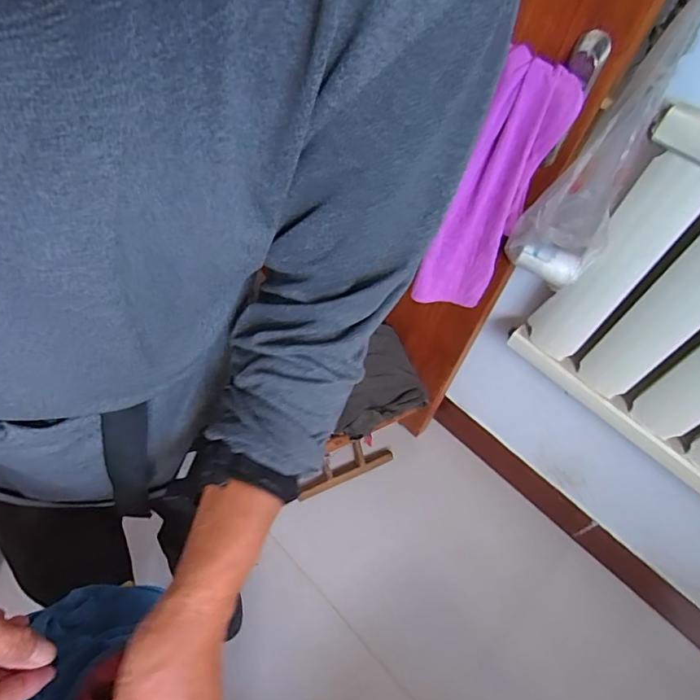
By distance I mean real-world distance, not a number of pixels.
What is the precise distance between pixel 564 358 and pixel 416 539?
62.2cm

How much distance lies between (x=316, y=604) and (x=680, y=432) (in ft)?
2.782

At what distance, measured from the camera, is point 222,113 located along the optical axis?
0.652 feet

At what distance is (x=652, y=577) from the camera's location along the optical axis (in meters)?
1.235

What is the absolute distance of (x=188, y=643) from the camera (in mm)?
294

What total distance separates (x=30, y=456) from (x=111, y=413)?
0.239 feet

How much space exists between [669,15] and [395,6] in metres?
0.647

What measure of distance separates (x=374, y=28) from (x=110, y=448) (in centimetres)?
33.0

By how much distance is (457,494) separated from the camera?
1.399 meters

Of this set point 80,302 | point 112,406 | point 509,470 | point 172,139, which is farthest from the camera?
point 509,470

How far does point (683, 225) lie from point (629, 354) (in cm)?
23.7

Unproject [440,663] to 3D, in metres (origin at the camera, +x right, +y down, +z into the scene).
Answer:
(0.208, 0.730, 1.129)

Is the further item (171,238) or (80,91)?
(171,238)

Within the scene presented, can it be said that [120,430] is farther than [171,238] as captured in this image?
Yes

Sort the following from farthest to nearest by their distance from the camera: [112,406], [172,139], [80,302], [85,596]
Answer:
1. [85,596]
2. [112,406]
3. [80,302]
4. [172,139]

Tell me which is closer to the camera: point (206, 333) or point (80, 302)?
point (80, 302)

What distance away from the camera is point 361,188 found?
0.268 meters

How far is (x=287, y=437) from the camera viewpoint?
34.5cm

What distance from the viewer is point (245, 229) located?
26.9 cm

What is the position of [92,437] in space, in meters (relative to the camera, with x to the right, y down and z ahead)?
(-0.192, 0.065, 0.354)

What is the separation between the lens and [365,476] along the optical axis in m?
1.370

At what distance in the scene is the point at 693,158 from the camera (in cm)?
70.4

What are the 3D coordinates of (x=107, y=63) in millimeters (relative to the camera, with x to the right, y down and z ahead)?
(-82, -96, 167)
